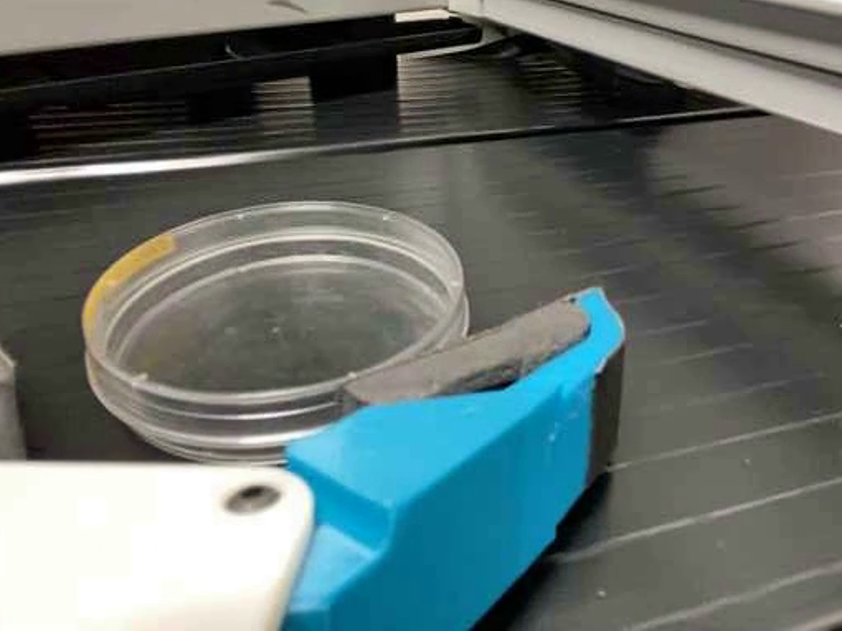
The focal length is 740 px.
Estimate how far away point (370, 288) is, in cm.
22.3
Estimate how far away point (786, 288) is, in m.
0.240
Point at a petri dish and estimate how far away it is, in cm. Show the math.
Pixel: (228, 329)
Endpoints: (118, 415), (408, 217)
Apparent size = sqrt((408 - 118)^2 + (415 - 217)^2) = 351 px
Real size ≈ 9.8 cm
Distance = focal length * real size / apparent size = 740 * 9.8 / 351 = 20.7 cm
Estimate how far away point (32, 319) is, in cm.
21.2
